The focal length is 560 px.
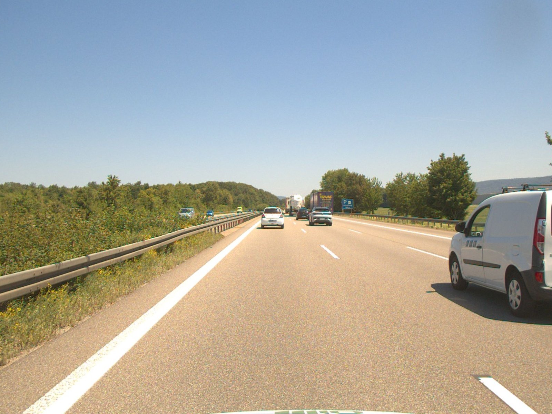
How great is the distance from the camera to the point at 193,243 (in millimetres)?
20668

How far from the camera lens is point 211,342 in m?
6.41

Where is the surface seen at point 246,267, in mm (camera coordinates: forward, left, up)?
(14376, 762, -1482)

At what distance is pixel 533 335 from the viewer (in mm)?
6796

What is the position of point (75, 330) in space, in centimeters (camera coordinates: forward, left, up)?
(711, 253, -149)

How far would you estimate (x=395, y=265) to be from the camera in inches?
599

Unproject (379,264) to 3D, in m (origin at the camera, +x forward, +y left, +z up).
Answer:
(15.31, -2.85, -1.52)

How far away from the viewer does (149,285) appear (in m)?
11.1

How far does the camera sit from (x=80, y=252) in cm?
904

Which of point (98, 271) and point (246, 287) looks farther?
point (246, 287)

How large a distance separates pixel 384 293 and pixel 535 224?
317cm

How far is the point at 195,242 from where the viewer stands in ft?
67.4

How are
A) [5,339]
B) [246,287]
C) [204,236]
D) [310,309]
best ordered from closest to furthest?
1. [5,339]
2. [310,309]
3. [246,287]
4. [204,236]

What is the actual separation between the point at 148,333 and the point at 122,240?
653cm

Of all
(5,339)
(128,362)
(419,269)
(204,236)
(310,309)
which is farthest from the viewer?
(204,236)

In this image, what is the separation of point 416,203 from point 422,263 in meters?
54.8

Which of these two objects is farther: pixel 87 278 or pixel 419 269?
pixel 419 269

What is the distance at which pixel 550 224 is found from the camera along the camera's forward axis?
729 cm

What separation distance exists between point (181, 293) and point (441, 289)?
4869 mm

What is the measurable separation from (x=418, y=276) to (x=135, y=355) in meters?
8.32

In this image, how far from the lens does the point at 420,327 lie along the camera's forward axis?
7.29 m

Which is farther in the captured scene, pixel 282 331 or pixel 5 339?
pixel 282 331

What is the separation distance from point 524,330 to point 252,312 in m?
3.74
